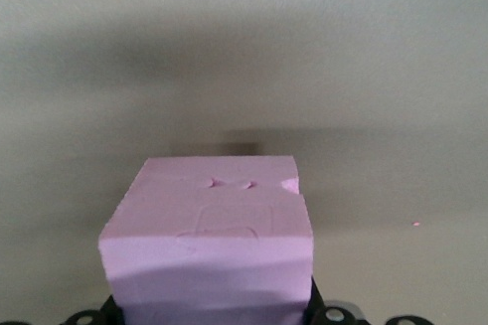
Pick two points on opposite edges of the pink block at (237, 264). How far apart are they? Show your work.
Actual size ≈ 5.9 cm
Edge pixels: (103, 264), (312, 264)
Size in pixels = 312 - 103 = 209 px
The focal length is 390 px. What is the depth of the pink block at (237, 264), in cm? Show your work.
Distance = focal length × actual size / size in pixels = 390 × 5.9 / 209 = 11.0 cm
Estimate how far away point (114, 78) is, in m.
0.187
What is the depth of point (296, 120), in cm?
19.4
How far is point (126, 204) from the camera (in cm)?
12.3
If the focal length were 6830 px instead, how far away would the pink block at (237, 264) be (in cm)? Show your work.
Distance = focal length × actual size / size in pixels = 6830 × 5.9 / 209 = 192.8 cm
